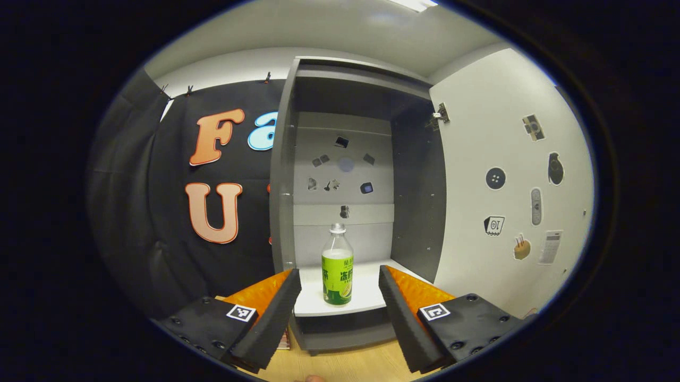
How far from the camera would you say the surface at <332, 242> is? The surface at <332, 242> appears at a camera distance of 30.2 centimeters.
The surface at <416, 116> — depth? The surface at <416, 116> is at a depth of 44.5 centimeters.
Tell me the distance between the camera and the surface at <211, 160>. As far as I can tell, the surface at <211, 160> is 62.9 centimeters from the camera.
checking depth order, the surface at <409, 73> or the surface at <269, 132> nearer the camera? Of the surface at <409, 73> and the surface at <269, 132>, the camera is closer to the surface at <409, 73>.
